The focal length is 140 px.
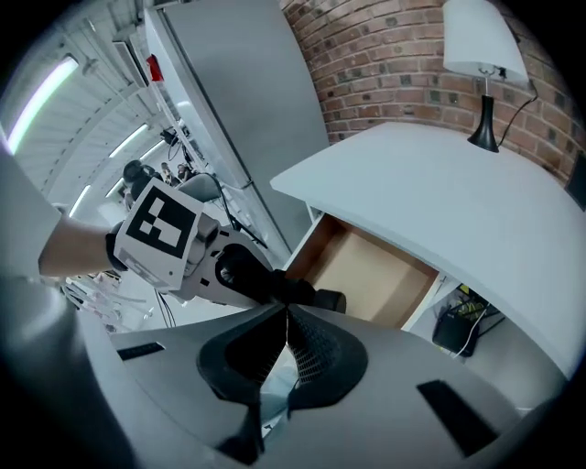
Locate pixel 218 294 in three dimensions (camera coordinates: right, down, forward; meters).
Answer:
(-0.091, 0.074, 0.155)

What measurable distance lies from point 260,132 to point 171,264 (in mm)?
536

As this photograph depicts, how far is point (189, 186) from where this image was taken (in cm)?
74.2

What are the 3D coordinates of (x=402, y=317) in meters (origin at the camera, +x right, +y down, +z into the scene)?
(0.238, 0.174, 0.222)

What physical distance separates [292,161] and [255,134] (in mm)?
202

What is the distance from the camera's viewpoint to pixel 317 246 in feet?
1.251

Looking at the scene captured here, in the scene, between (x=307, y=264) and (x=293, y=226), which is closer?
(x=307, y=264)

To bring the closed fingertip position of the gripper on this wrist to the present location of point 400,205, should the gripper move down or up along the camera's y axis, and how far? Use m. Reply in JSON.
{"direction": "up", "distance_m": 0.090}

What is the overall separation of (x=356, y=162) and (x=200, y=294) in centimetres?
33.0

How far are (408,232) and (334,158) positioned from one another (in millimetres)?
232

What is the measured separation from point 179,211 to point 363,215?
20.0 centimetres

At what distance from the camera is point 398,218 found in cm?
13.2

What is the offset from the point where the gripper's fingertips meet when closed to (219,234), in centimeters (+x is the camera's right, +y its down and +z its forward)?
(-9.2, -5.6, 7.3)

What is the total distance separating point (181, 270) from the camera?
0.339ft

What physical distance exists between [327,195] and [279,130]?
46.6 cm

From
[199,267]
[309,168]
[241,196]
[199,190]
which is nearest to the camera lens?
[199,267]

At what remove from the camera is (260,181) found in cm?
53.2

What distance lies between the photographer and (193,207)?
12.3 centimetres

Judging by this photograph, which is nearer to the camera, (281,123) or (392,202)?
(392,202)

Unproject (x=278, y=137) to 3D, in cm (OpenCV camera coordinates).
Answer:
(-4.8, -39.6, 48.8)

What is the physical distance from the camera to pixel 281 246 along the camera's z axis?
2.548 feet

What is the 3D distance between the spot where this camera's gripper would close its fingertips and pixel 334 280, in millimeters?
286

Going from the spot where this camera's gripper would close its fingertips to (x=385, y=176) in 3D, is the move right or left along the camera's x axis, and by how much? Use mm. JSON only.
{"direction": "right", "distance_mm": 156}

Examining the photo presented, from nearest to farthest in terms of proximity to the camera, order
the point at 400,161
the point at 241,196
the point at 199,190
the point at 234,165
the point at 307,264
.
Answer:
the point at 400,161
the point at 307,264
the point at 234,165
the point at 241,196
the point at 199,190

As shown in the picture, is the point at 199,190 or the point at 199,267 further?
the point at 199,190

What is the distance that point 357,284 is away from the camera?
0.313 metres

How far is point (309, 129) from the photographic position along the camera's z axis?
21.39 inches
